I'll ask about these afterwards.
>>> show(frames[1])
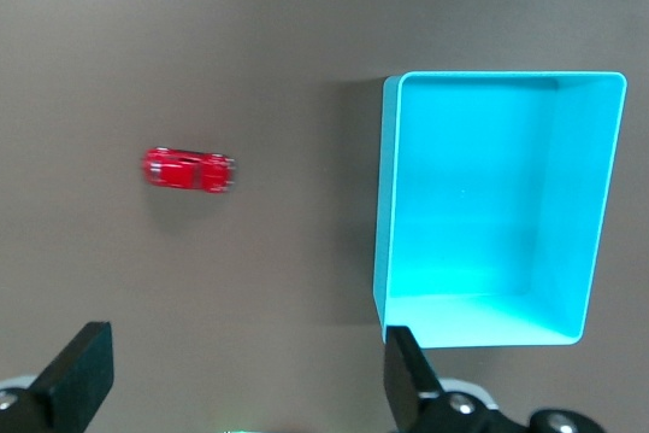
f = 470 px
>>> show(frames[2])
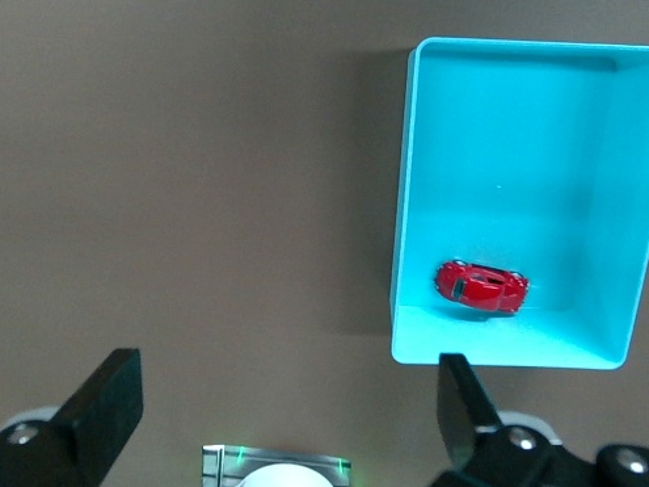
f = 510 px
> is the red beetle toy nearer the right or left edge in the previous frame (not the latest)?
left
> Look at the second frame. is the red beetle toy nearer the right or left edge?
right
